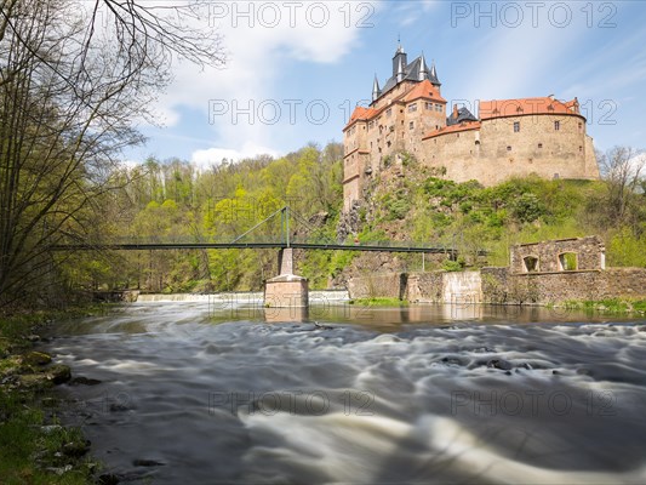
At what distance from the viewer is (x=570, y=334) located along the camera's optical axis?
38.3 feet

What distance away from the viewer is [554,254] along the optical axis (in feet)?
75.3

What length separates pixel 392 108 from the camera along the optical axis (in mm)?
65653

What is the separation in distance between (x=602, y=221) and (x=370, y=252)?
26721mm

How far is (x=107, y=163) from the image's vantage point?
31.6 feet

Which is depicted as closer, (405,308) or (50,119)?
(50,119)

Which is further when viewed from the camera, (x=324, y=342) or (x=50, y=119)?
(x=324, y=342)

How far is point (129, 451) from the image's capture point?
14.6ft

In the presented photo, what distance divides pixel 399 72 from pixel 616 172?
41629mm

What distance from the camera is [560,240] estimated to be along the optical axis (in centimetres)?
2291

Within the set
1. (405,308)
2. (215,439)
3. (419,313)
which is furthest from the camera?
(405,308)

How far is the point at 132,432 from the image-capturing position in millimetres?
5017

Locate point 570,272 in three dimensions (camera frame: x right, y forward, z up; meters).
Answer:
(12.18, 21.69, -1.46)

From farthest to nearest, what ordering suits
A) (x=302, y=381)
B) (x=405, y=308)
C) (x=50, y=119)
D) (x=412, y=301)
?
(x=412, y=301) → (x=405, y=308) → (x=302, y=381) → (x=50, y=119)

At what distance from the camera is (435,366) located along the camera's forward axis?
326 inches

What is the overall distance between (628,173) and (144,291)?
170 feet

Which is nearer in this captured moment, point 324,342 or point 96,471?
point 96,471

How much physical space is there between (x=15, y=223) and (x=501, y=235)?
4478cm

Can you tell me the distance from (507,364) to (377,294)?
30.4 m

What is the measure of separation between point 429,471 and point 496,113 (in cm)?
6048

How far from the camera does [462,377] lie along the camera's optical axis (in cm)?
742

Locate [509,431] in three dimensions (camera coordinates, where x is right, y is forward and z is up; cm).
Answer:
(211, 498, -213)

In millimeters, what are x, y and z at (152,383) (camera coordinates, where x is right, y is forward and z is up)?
(-2832, 7376, -2342)
